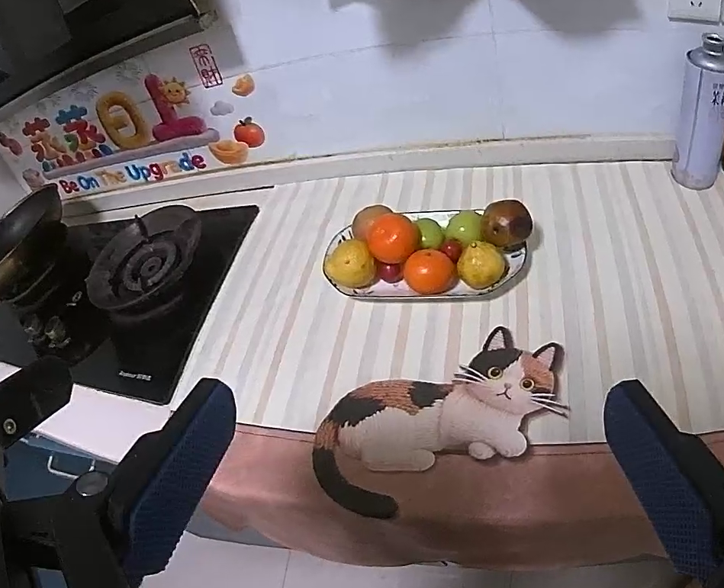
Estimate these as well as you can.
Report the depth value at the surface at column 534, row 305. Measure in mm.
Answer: The depth is 555 mm.
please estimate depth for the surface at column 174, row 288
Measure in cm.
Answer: About 75 cm.
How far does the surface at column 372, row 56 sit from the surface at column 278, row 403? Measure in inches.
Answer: 20 in or so.
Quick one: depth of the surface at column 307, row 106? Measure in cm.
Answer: 74 cm from the camera.
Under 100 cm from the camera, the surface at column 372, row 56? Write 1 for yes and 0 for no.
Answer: 1
